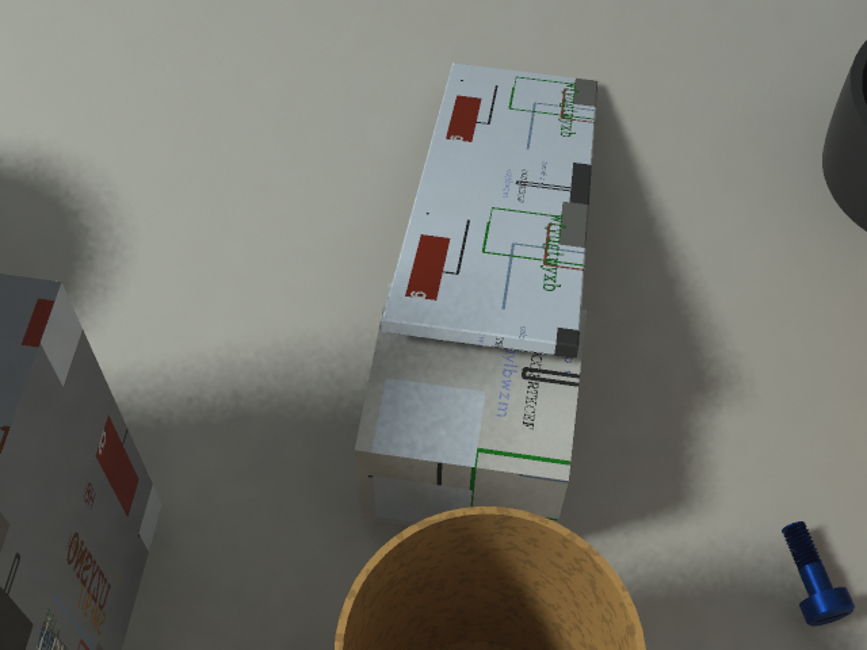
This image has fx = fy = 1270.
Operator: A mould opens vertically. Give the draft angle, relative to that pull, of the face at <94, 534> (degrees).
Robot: 0
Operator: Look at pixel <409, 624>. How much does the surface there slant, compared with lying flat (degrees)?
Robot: 84
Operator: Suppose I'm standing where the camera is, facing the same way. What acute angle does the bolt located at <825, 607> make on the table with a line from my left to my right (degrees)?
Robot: 75
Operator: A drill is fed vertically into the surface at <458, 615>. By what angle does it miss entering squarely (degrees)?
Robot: 83
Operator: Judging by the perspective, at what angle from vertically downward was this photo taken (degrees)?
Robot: 30
